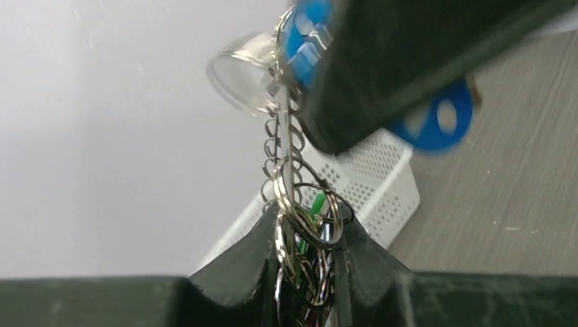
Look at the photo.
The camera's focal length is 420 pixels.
### Estimate how far from the lens the spot at (350,190) is. Report lengths in centimeters.
Approx. 74.6 cm

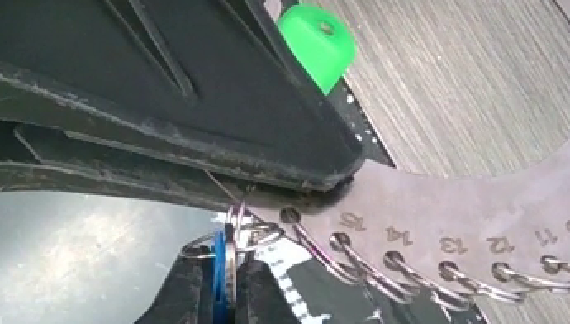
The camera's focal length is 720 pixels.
### Estimate how far from the lens the spot at (311,187) is. Report lengths in centimeters.
Approx. 14.8 cm

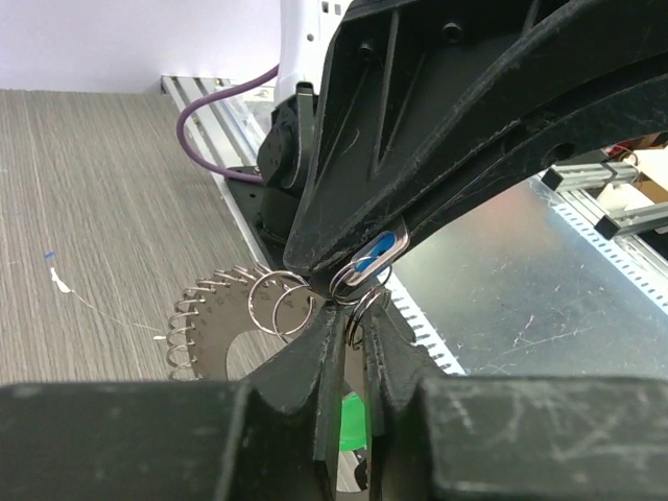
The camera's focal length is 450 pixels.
### Estimate how far from the lens the spot at (414,172) is. Report lengths in centimeters.
Approx. 11.3 cm

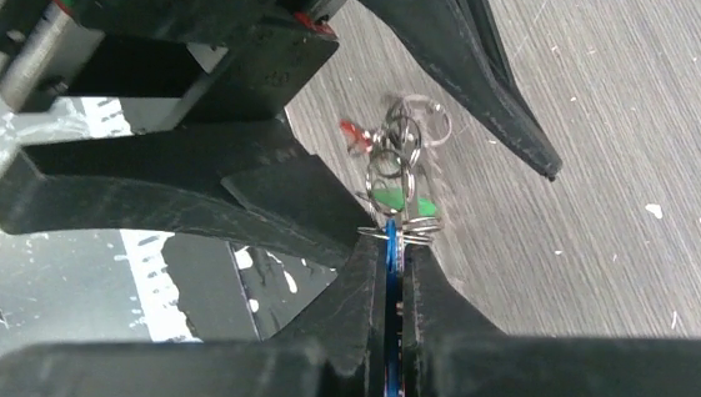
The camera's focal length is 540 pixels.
### Estimate how far from the lens the spot at (487,83) is. Report lengths in centimeters.
Approx. 13.4 cm

